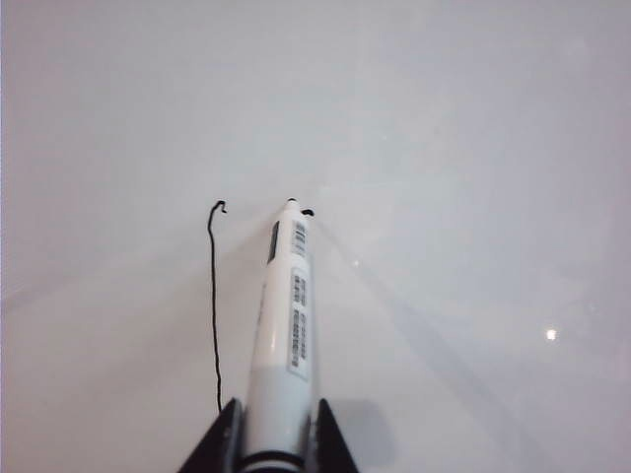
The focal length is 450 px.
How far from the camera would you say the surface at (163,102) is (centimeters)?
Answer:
The depth is 22.9 centimeters.
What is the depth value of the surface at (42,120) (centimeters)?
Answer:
Maybe 26.4 centimeters.
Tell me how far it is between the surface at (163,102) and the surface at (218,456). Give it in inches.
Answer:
About 7.6 inches apart.
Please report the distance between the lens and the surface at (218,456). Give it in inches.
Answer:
Somewhere near 3.1 inches.
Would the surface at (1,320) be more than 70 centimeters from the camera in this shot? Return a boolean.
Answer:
false
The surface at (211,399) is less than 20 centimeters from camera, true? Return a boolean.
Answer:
false
